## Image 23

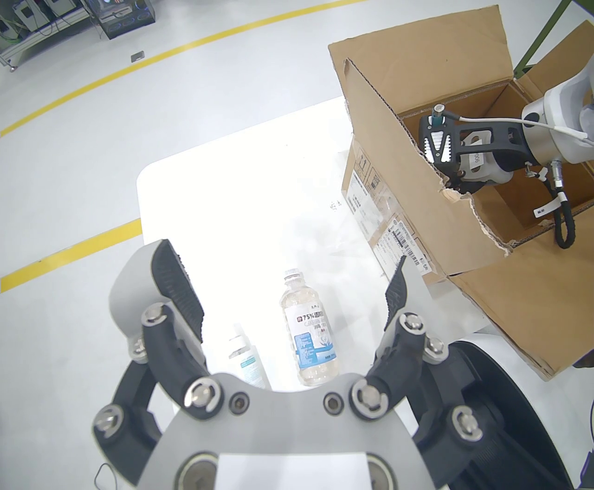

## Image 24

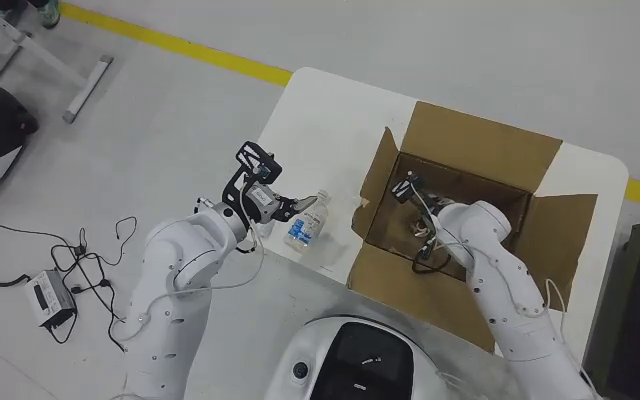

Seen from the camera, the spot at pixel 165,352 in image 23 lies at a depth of 3 inches.
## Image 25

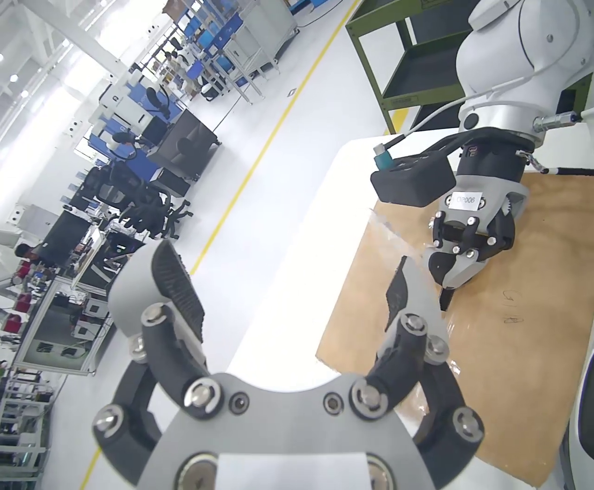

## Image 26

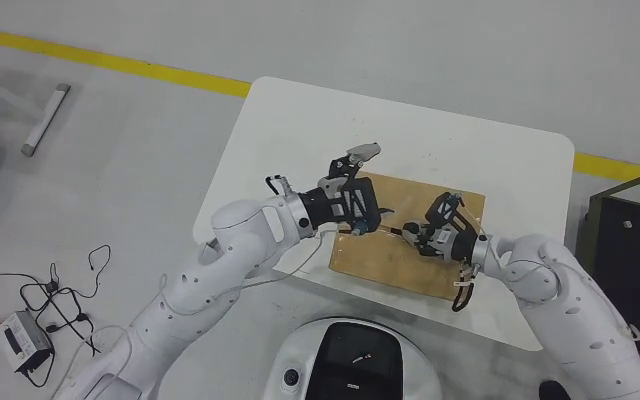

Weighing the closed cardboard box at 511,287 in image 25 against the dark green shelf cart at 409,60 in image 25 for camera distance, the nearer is the closed cardboard box.
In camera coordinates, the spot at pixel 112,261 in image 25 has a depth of 113 inches.
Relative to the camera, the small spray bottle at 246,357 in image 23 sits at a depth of 14 inches.
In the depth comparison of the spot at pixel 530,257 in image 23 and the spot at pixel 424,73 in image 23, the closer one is the spot at pixel 530,257 in image 23.
